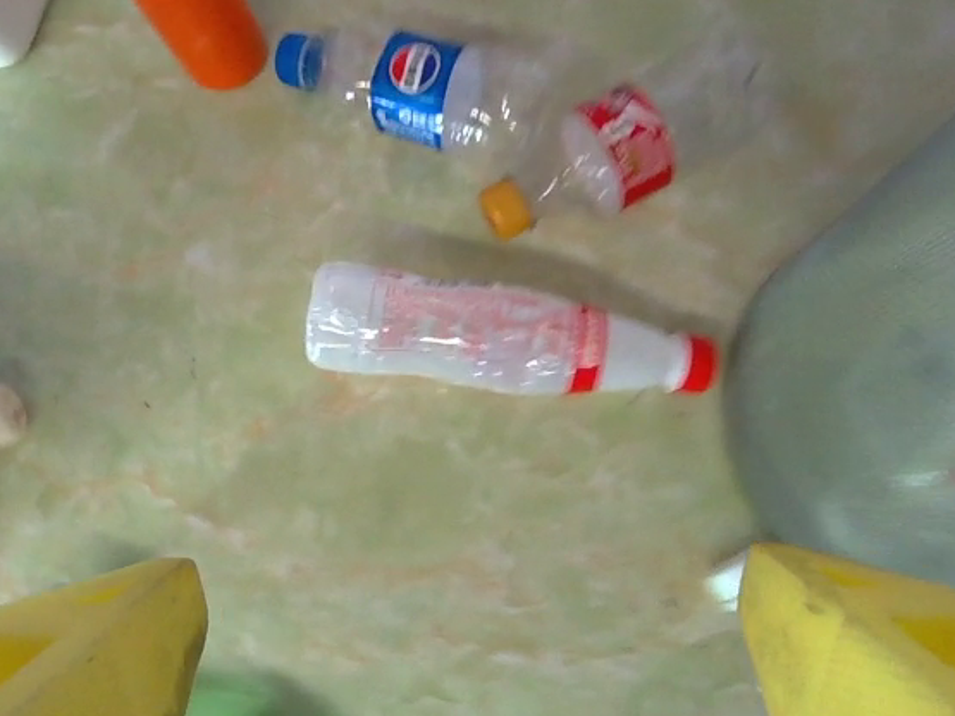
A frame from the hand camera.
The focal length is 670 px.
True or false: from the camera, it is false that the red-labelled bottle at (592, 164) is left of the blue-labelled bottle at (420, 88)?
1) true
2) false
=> 1
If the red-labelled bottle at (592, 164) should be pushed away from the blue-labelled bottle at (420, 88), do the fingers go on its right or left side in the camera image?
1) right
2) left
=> 2
